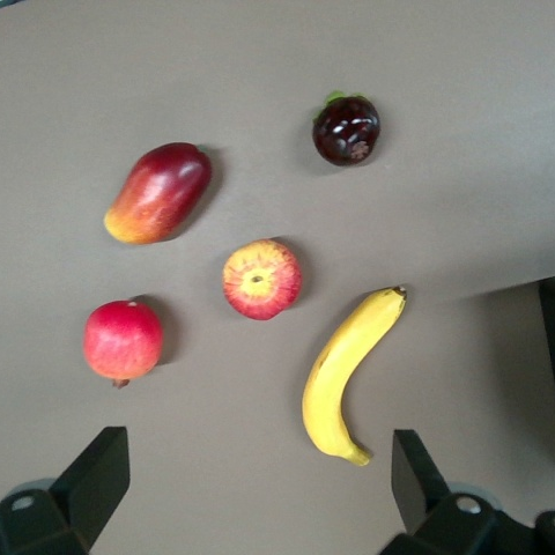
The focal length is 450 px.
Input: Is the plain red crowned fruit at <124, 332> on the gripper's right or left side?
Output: left
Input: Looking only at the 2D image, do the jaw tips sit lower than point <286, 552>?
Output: no
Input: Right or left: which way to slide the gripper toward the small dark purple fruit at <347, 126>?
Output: right
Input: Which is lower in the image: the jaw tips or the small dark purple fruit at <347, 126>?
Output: the jaw tips
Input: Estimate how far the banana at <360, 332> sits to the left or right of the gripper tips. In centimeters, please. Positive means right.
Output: 7.8
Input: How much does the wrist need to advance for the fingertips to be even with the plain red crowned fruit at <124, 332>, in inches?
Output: 10.1
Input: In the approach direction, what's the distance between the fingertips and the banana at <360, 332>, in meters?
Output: 0.260
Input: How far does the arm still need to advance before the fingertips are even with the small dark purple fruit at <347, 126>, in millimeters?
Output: 234
